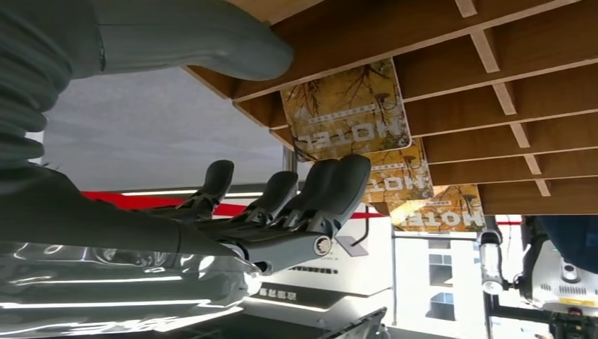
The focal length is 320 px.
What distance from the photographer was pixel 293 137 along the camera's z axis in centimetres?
18.4

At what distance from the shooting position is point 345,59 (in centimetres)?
13.5

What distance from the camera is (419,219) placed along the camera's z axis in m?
0.27

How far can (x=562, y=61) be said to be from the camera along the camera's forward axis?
0.388ft

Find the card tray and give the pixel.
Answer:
(493, 78)

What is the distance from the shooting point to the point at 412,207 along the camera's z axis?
10.48 inches

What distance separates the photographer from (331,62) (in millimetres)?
139
